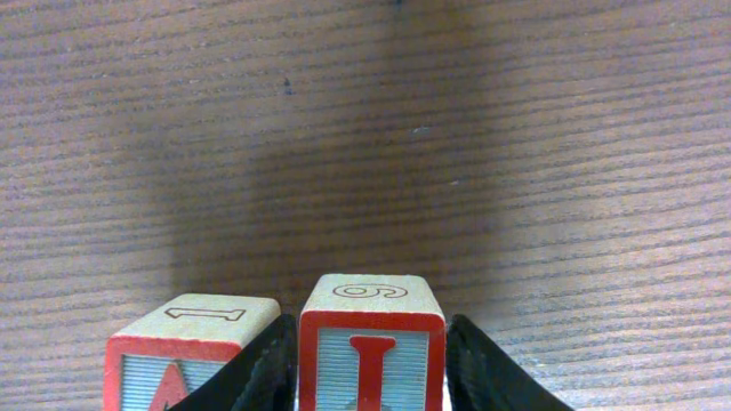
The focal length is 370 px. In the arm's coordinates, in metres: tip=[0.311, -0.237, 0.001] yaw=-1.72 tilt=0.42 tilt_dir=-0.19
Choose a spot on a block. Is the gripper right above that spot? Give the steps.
Block: pixel (371, 320)
Spot straight below the gripper: (364, 337)
Offset right in the picture ≈ 0.000 m
Offset up in the picture ≈ 0.011 m
Picture right, in the arm's axes = (cos(yaw), sin(yaw)) = (cos(-1.72), sin(-1.72)) = (-0.149, -0.989)
Picture up, in the arm's axes = (-sin(yaw), cos(yaw)) = (0.989, -0.149)
Move = offset right * picture right + offset up * picture up = 0.000 * (-0.149, -0.989) + 0.011 * (0.989, -0.149) = (0.011, -0.002) m
Goal = tip + move = (0.311, -0.237) + (0.011, -0.002) = (0.322, -0.239) m
Distance to move = sqrt(0.011^2 + (-0.002)^2) = 0.011 m
Lined up (within 0.02 m)? 0.011 < 0.02, so yes
